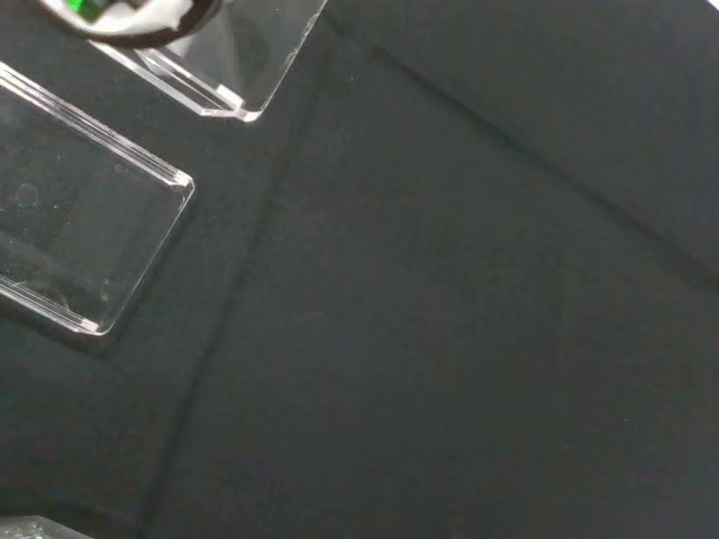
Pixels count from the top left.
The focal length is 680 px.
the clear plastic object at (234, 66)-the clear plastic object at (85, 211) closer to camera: clear plastic object at (234, 66)
